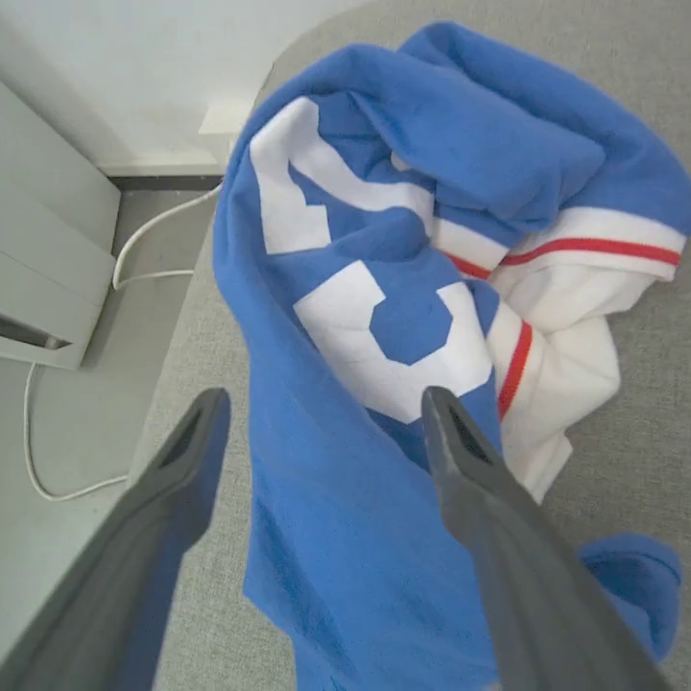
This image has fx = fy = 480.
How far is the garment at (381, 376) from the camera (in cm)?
17.7
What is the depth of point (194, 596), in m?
0.22
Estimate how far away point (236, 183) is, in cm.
16.8
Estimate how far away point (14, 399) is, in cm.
80.6
